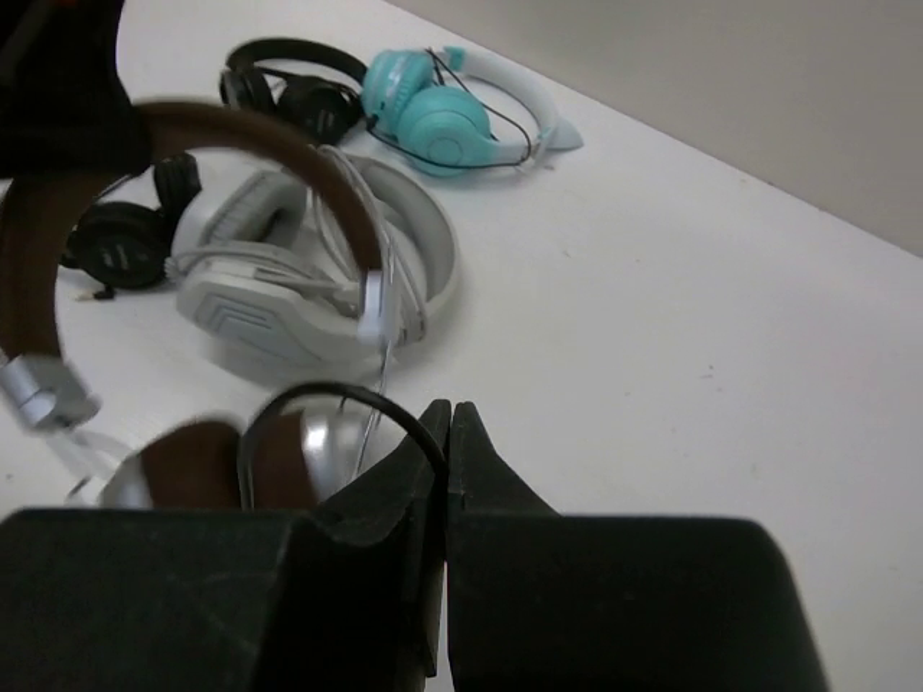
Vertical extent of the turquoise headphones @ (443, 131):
75 millimeters
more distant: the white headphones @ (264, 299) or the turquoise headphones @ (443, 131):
the turquoise headphones
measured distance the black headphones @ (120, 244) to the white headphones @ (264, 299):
147 millimeters
